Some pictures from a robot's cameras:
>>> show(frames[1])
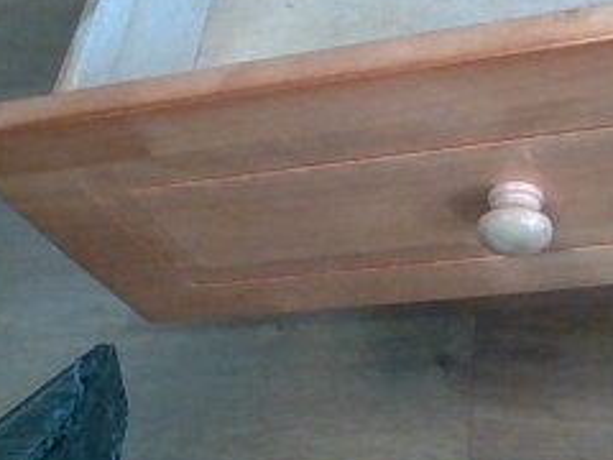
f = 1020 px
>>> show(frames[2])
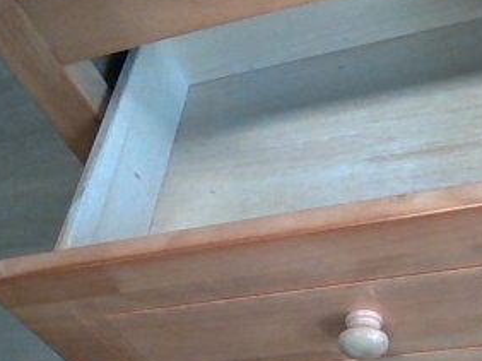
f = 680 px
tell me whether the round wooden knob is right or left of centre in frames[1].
Right
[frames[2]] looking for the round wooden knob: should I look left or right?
Right
